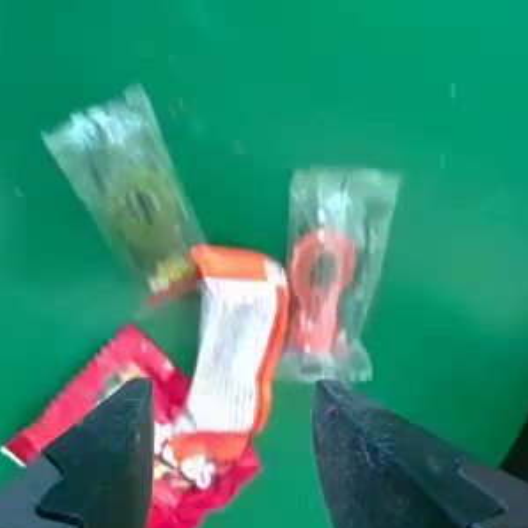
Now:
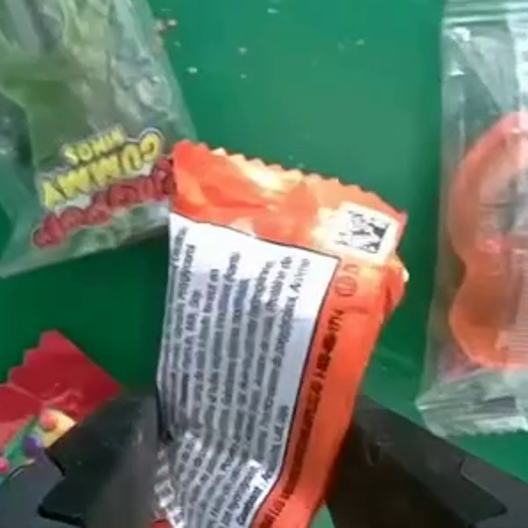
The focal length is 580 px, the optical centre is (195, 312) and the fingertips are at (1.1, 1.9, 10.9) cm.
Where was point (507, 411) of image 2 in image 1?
[316, 373]
